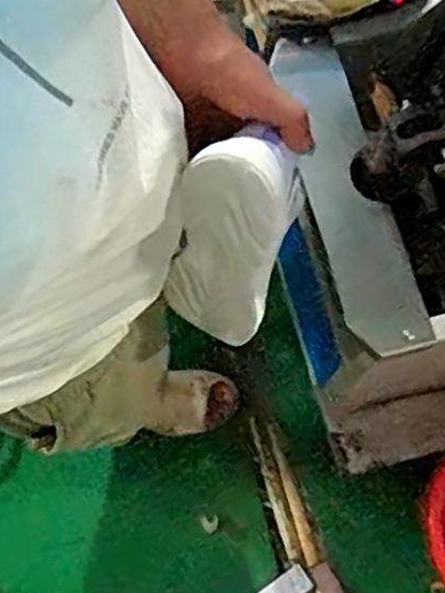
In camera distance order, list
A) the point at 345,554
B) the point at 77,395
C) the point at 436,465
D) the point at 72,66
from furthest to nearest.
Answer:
1. the point at 345,554
2. the point at 436,465
3. the point at 77,395
4. the point at 72,66

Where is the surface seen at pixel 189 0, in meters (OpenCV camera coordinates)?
(-0.024, -0.219, 0.530)

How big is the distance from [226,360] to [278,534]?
0.361m

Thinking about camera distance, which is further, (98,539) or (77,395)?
(98,539)

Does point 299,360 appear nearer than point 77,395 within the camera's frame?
No

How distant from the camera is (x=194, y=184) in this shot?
1.844 feet

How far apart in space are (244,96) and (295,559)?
3.623 feet

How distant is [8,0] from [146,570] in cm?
129.4

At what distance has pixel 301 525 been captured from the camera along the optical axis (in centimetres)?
144.5

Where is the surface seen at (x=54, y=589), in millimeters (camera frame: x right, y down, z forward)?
(-313, 544, 1370)

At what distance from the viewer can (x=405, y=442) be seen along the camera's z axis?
1297 millimetres

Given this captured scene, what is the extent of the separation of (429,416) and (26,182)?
3.606 ft

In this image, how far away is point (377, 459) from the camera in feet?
4.253

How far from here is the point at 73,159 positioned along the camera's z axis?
1.284 feet

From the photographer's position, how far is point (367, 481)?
4.689 ft

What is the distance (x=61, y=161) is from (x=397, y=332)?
44.5cm

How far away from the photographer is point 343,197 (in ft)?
2.548

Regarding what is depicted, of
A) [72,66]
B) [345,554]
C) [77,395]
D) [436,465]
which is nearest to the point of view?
[72,66]

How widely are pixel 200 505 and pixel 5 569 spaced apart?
0.384 metres

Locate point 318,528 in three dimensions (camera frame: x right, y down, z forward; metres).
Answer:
(0.188, 0.453, 1.434)

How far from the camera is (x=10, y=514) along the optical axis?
1.419 m

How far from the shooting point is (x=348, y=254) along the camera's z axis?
0.757 metres

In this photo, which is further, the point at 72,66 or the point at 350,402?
the point at 350,402
